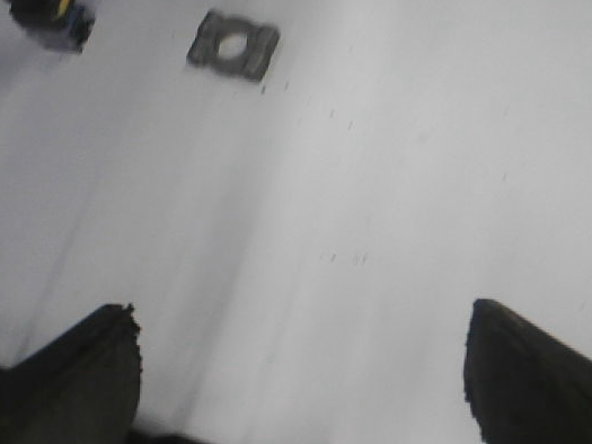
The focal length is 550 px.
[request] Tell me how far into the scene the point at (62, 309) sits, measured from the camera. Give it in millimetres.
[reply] 330
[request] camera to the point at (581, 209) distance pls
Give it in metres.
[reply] 0.283
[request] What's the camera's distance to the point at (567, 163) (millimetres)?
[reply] 291
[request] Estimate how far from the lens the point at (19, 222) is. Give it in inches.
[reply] 14.0
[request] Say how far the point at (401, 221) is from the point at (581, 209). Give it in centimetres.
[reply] 8.9
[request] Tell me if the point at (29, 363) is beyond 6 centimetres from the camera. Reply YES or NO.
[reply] YES.
